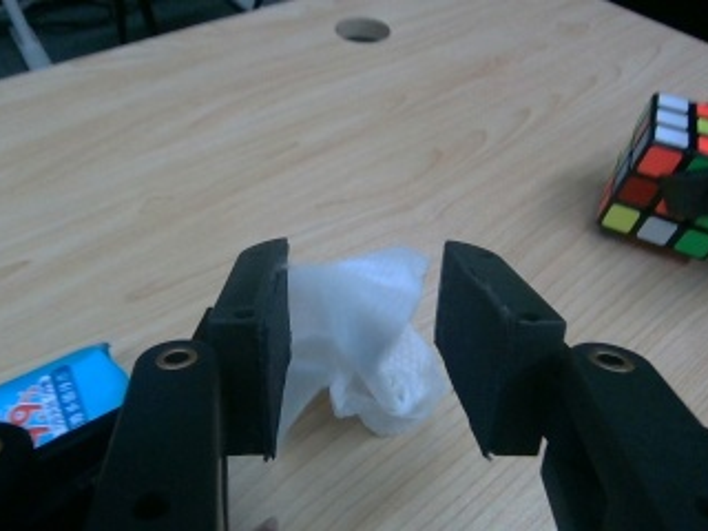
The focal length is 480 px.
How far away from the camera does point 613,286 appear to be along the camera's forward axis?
0.868ft

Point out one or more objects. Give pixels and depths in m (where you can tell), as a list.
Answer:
- wooden counter (127, 167): 0.295 m
- crumpled white tissue (361, 337)
- blue packet (18, 408): 0.133 m

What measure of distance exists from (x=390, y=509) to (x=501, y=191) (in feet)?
0.656

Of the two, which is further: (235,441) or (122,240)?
(122,240)

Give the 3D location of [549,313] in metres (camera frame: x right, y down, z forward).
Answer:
(0.031, 0.008, 0.078)

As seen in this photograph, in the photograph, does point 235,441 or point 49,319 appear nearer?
point 235,441

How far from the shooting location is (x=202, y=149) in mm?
310

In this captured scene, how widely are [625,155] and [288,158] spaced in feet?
0.644

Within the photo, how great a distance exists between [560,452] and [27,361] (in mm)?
225

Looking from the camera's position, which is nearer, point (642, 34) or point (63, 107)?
point (63, 107)

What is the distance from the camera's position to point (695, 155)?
0.767ft

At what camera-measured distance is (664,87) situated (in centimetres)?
39.9

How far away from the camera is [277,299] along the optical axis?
8.9 cm

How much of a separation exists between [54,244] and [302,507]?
19.2 centimetres

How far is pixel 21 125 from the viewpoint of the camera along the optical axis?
1.029 feet

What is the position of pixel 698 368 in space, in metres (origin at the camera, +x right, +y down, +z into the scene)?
(0.162, 0.049, 0.237)

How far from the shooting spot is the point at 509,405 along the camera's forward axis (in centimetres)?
8.0

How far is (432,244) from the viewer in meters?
0.273
